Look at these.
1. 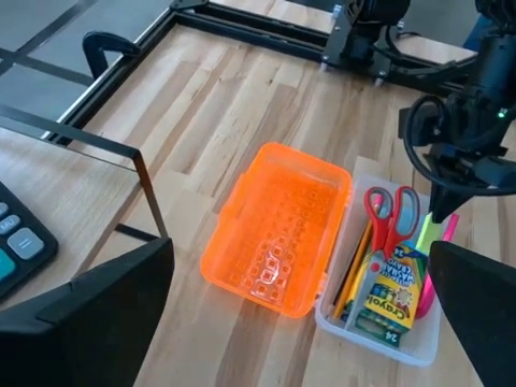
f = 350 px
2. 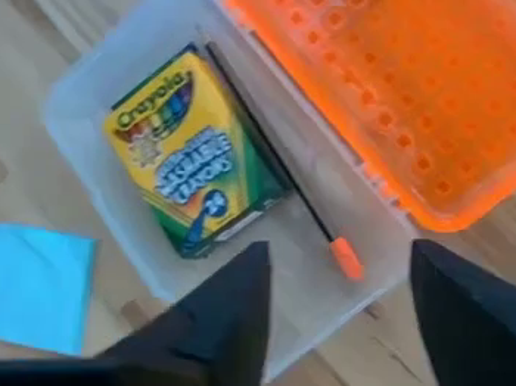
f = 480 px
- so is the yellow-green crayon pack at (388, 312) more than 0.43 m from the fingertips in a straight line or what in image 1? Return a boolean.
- False
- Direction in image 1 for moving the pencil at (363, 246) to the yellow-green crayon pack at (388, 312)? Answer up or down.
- Down
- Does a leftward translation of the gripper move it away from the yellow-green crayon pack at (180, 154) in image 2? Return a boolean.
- False
